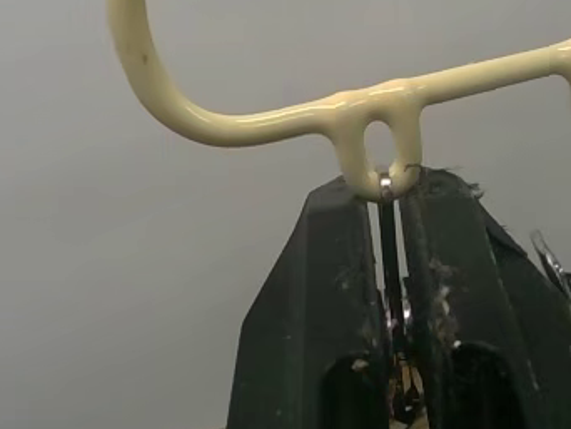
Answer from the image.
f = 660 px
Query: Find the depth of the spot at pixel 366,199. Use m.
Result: 0.088 m, roughly.
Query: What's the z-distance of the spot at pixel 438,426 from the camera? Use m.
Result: 0.068 m.
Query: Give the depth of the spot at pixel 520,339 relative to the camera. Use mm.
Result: Its depth is about 65 mm.
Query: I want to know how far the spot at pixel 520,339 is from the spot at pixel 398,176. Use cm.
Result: Estimated: 3.1 cm.
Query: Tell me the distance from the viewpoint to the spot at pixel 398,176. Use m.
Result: Roughly 0.089 m.
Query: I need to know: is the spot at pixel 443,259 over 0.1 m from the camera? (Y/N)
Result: N
